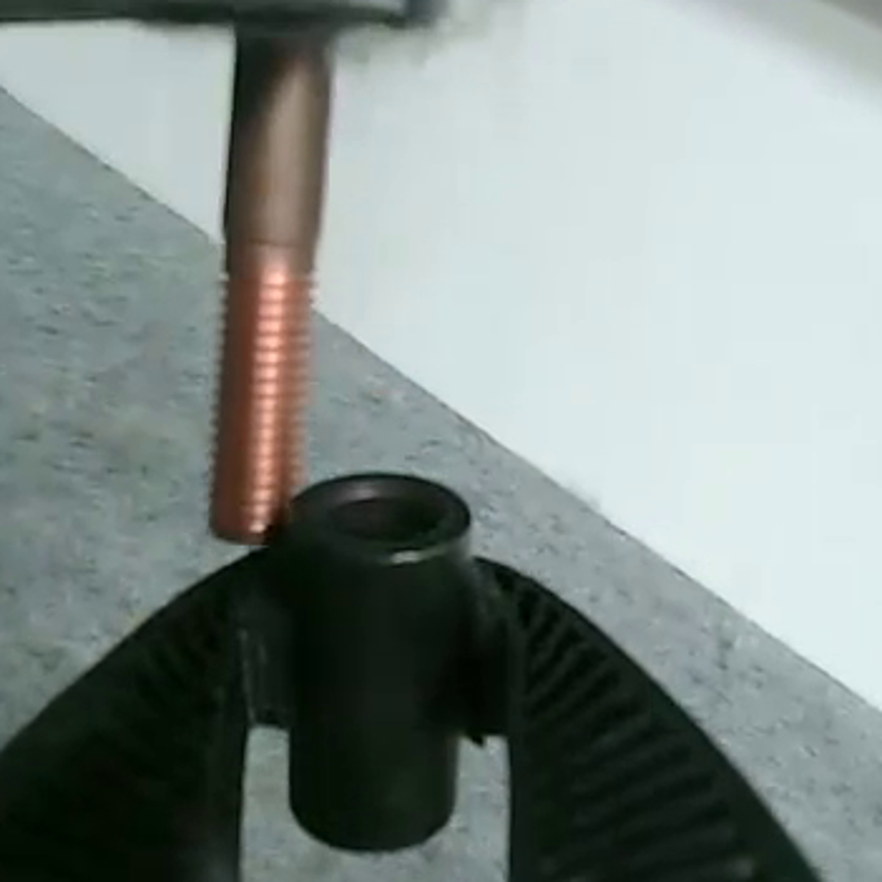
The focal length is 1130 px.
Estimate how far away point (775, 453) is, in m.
0.438
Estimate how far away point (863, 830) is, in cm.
35.0
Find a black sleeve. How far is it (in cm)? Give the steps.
Pixel: (368, 642)
Edge pixels: (371, 474), (414, 844)
Size in the image = sqrt((414 - 371)**2 + (844 - 474)**2) = 372 px
Real size ~ 3.9 cm
Depth = focal length * real size / size in the image = 1130 * 3.9 / 372 = 11.8 cm
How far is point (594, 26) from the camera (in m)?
0.457
